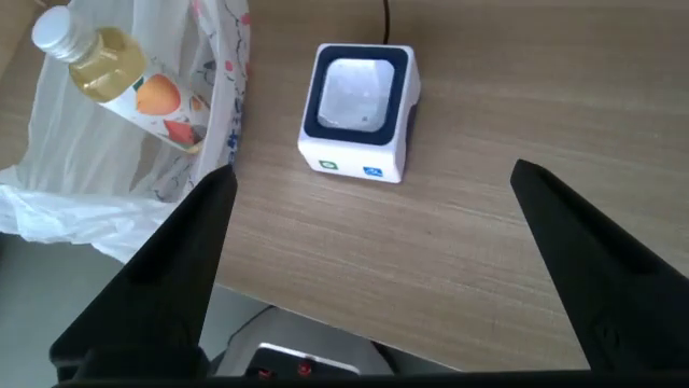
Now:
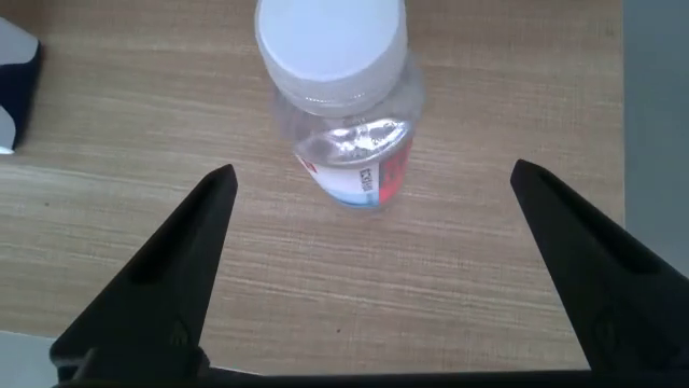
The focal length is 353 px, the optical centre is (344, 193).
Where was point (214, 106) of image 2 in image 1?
[604, 159]
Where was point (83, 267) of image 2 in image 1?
[470, 299]
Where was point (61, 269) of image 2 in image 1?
[448, 297]
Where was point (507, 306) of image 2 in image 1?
out of view
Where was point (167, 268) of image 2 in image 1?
on the gripper
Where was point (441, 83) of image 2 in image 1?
out of view
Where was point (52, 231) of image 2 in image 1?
[436, 259]
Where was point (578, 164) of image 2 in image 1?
out of view
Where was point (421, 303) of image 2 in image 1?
out of view
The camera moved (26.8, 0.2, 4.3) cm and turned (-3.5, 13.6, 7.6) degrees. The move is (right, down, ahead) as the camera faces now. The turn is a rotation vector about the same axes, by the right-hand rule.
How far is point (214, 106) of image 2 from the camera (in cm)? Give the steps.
Same point in image 1: (604, 159)
Lens distortion: small
With the camera's turn undone = (604, 159) rotated by (3.5, -13.6, -7.6) degrees = (487, 118)
Disparity in x = 487 - 214 = 273 px
Pixels from centre = 487 - 344 = 143 px
Depth = (focal length × move right - pixels from centre × move ahead) / disparity = (353 × 26.8 - 143 × 4.3) / 273 = (9460.4 - 614.9) / 273 = 8845.5 / 273 = 32.4 cm
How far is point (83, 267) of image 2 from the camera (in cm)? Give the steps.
Same point in image 1: (470, 299)
Lens distortion: small
With the camera's turn undone = (470, 299) rotated by (3.5, -13.6, -7.6) degrees = (391, 260)
Disparity in x = 391 - 83 = 308 px
Pixels from centre = 391 - 344 = 47 px
Depth = (focal length × move right - pixels from centre × move ahead) / disparity = (353 × 26.8 - 47 × 4.3) / 308 = (9460.4 - 202.1) / 308 = 9258.3 / 308 = 30.1 cm
